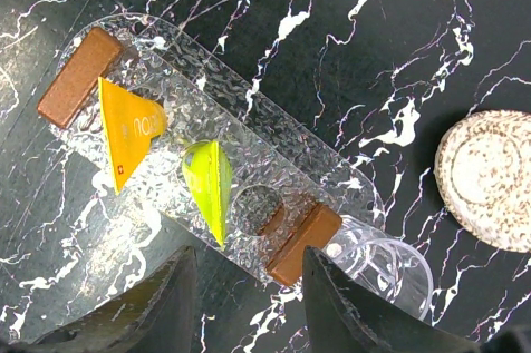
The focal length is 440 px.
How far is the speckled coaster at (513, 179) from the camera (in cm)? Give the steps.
Actual size ≈ 12.6 cm
Edge pixels: (513, 111), (513, 251)
Size in pixels = 251 - 111 = 140 px
Distance from the camera = focal length × actual size / size in pixels = 440 × 12.6 / 140 = 39.6 cm
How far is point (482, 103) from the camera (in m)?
0.369
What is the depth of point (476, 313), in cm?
42.2
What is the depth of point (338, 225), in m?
0.286
